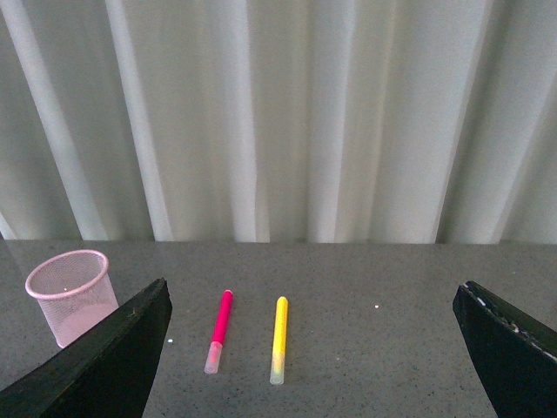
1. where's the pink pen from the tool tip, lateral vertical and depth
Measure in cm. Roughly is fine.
left 9 centimetres; down 29 centimetres; forward 20 centimetres
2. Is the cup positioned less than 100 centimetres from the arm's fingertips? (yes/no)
yes
